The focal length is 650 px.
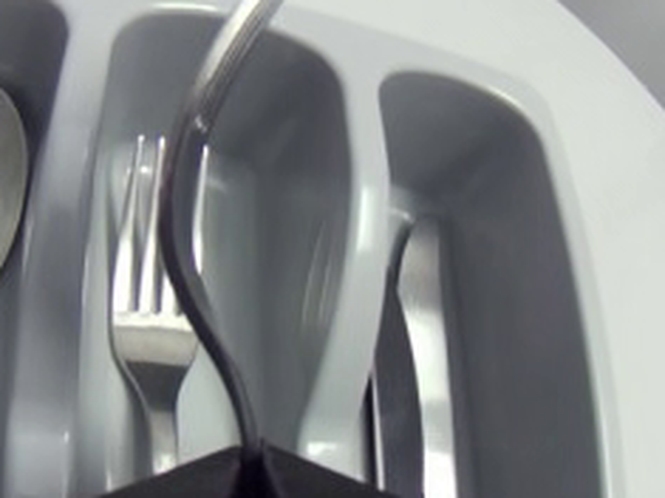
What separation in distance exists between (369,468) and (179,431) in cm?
5.4

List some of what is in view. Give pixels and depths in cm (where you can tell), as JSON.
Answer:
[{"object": "knife", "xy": [414, 383], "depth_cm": 18.4}, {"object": "fork", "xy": [230, 55]}]

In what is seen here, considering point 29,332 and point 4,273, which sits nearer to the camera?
point 29,332

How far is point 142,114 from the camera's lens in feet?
0.515

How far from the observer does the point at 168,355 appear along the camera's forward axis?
0.144 m

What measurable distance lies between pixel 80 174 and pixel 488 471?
0.134 m

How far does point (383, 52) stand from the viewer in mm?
163

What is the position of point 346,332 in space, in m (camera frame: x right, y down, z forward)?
(0.003, 0.018, 0.142)

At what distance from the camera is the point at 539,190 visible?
0.178 metres

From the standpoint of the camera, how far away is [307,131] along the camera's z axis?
0.160 meters

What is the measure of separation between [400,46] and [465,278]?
0.074 meters

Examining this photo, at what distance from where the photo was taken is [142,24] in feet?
0.448

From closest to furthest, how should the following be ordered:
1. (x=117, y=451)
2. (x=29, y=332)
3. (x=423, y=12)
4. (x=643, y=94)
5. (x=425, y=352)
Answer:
(x=29, y=332), (x=117, y=451), (x=425, y=352), (x=423, y=12), (x=643, y=94)

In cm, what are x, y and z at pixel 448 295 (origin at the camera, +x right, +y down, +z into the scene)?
(3.7, 1.4, 20.2)

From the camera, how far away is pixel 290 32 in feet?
0.497

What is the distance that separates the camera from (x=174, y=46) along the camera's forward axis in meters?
0.145

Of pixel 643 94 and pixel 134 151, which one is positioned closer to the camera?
pixel 134 151

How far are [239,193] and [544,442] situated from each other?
107mm
